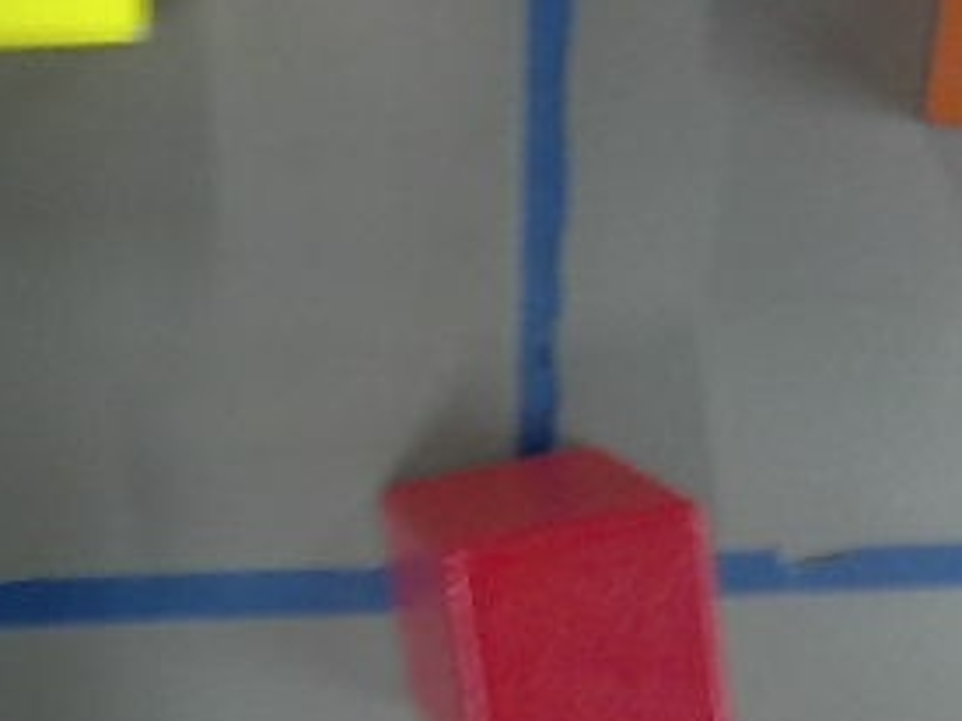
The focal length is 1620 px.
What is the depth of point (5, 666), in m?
0.320
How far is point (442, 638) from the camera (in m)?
0.295
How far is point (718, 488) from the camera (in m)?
0.342
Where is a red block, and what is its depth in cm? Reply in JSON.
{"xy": [561, 582], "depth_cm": 28.5}
